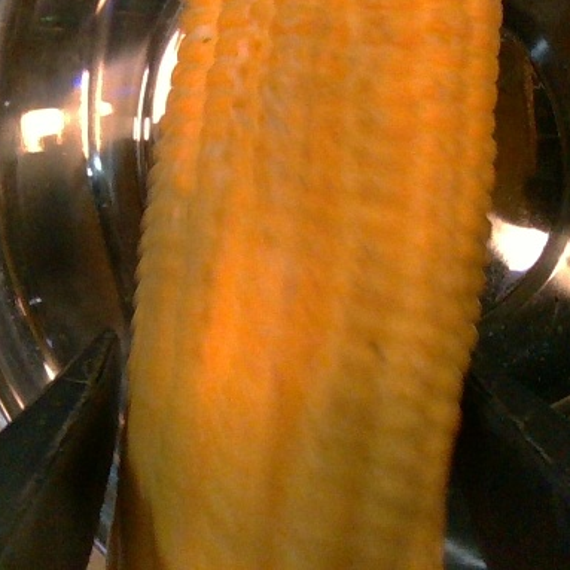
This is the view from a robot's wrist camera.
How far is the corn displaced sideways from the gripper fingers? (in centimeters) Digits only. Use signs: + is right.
0.4
